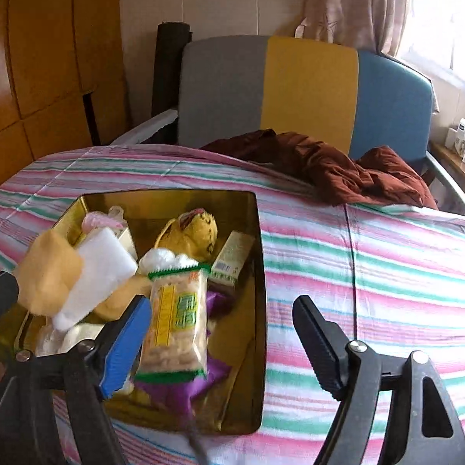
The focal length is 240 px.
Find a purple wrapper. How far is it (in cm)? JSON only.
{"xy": [188, 384], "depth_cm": 14.5}
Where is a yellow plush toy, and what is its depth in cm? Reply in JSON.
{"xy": [196, 230], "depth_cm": 26.1}
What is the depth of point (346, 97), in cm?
72.2
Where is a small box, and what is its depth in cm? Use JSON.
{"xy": [232, 259], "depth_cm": 25.2}
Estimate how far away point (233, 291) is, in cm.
23.1
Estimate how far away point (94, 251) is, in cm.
19.3
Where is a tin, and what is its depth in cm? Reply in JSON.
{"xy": [261, 272], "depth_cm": 21.5}
